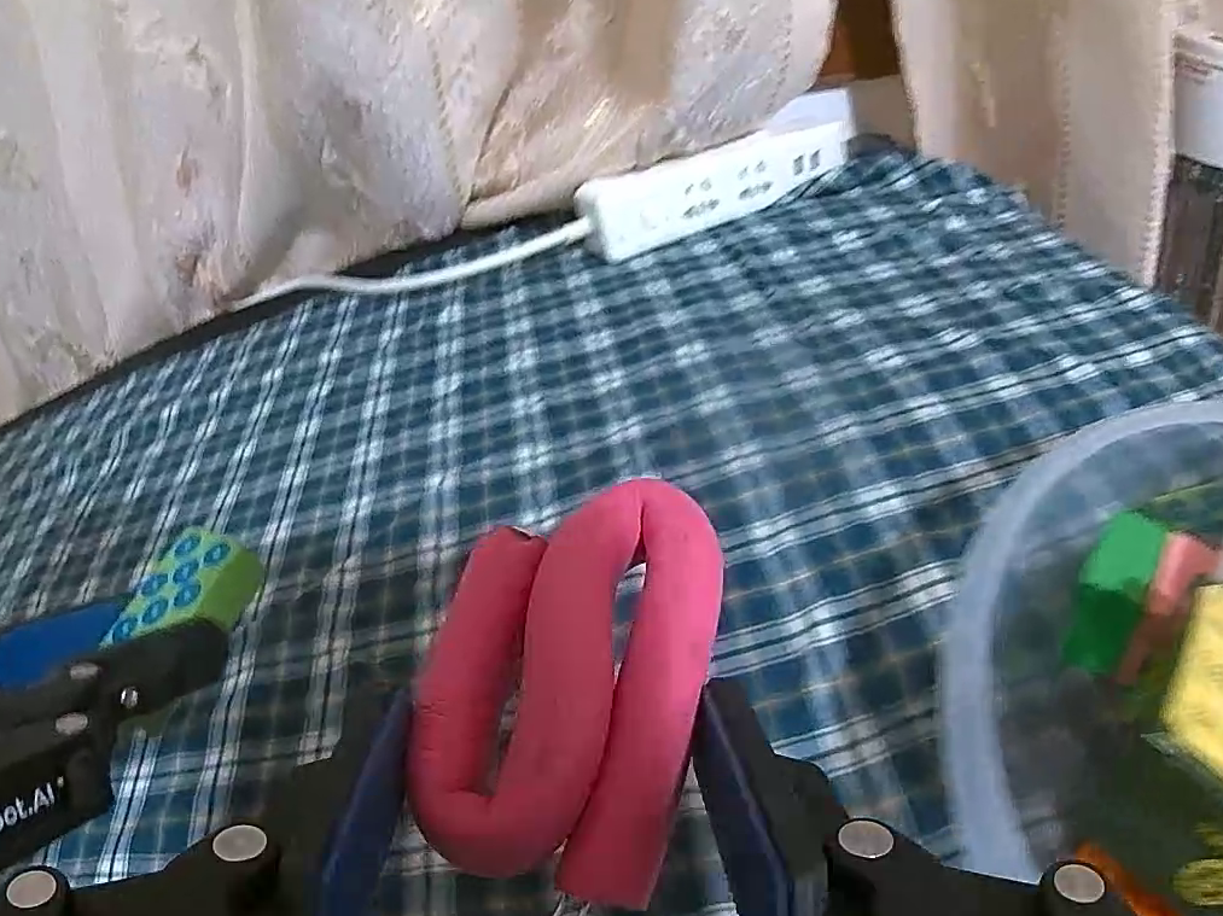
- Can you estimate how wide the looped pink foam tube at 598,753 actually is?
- 4.5 cm
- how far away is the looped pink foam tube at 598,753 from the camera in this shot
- 10.9 cm
